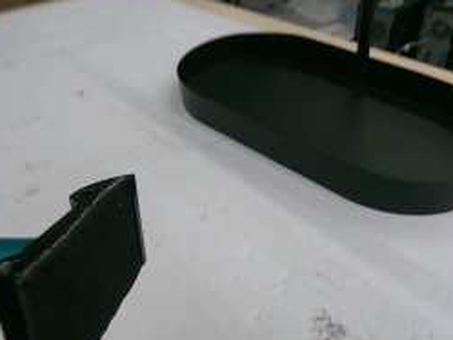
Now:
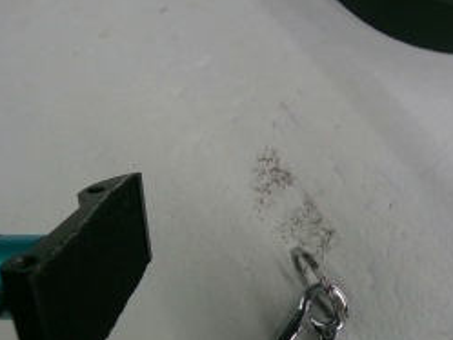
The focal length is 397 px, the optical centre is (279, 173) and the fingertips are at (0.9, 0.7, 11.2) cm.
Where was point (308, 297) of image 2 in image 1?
out of view
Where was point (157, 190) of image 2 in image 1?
out of view
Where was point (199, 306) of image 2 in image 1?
out of view
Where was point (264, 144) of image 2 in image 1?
[314, 306]
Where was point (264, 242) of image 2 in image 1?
out of view
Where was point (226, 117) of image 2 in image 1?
[276, 290]
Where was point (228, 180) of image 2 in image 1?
out of view
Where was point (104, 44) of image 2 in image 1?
[161, 250]
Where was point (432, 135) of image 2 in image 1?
[437, 274]
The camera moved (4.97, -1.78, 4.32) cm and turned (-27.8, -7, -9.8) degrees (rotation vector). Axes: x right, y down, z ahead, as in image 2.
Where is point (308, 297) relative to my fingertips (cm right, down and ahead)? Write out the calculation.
Match in image 1: out of view, so can't triangulate
Depth ≈ 15.5 cm
Right of the camera = (x − centre x) × depth ÷ focal length = (308 − 279) × 15.5 ÷ 397 = 1.1 cm
Down from the camera = (y − centre y) × depth ÷ focal length = (297 − 173) × 15.5 ÷ 397 = 4.8 cm
From the fingertips = (right, down, depth) − fingertips = (1.1, 4.8, 15.5) − (0.9, 0.7, 11.2) = (0.2, 4.1, 4.3) cm
Would closing now pinch that exact spot? no
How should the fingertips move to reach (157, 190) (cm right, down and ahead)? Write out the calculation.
Match in image 1: out of view, so can't triangulate
Depth ≈ 17.1 cm
Right of the camera = (x − centre x) × depth ÷ focal length = (157 − 279) × 17.1 ÷ 397 = -5.3 cm
Down from the camera = (y − centre y) × depth ÷ focal length = (190 − 173) × 17.1 ÷ 397 = 0.7 cm
From the fingertips = (right, down, depth) − fingertips = (-5.3, 0.7, 17.1) − (0.9, 0.7, 11.2) = (-6.2, 0.0, 5.9) cm
Would closing now pinch that exact spot? no
